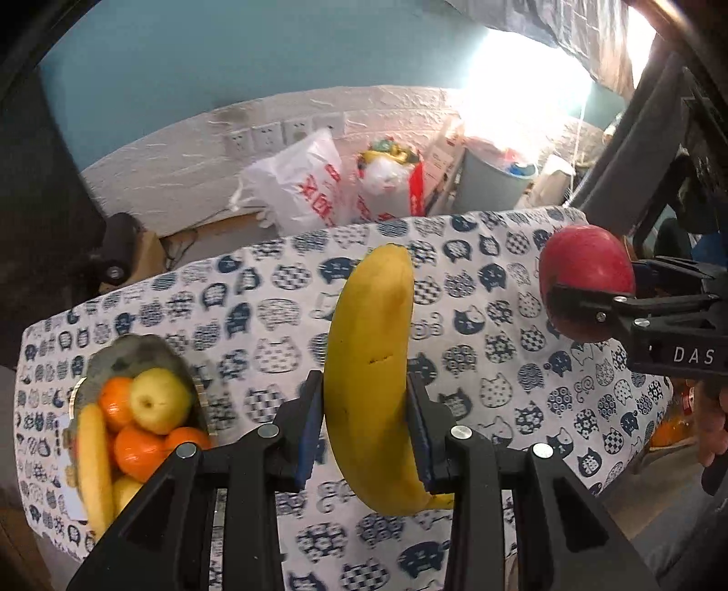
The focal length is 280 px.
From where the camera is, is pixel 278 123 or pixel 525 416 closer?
pixel 525 416

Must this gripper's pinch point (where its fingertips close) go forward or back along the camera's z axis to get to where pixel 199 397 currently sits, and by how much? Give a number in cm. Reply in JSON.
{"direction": "forward", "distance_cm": 6.3}

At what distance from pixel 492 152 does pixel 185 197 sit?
36.40 inches

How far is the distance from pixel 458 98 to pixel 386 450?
3.014ft

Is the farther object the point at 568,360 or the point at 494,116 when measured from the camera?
the point at 494,116

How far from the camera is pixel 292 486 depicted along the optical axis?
0.063 meters

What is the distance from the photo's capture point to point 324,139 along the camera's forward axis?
65.4 centimetres

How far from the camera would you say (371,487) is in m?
0.099

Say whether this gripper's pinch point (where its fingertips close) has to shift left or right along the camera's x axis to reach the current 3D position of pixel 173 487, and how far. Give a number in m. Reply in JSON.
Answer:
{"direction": "left", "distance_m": 0.050}

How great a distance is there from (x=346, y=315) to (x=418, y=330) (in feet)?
0.664

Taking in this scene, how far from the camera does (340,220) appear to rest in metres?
0.785

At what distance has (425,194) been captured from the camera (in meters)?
0.802

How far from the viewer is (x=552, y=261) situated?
0.431 feet

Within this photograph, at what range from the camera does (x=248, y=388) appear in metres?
0.230

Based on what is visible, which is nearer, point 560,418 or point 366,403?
point 366,403

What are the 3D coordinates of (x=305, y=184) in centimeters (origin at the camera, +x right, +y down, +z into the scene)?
(-14.1, -30.5, 63.5)

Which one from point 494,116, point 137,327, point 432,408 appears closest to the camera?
point 432,408

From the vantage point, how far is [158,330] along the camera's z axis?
27.5 cm

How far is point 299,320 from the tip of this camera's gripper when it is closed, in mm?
158

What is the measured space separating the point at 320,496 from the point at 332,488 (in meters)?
0.013

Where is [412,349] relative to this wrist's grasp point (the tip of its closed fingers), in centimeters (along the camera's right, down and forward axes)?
(5.3, 0.9, 15.2)

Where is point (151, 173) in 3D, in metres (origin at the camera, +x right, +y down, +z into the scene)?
(-0.628, -0.398, 0.581)

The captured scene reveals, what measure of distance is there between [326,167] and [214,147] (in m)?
0.334

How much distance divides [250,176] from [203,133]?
0.707 ft

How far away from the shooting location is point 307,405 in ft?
0.299

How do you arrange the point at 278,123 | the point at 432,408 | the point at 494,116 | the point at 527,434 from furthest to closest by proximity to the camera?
the point at 494,116
the point at 278,123
the point at 527,434
the point at 432,408

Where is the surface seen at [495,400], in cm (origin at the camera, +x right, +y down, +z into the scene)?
(14.0, 9.8, 25.8)
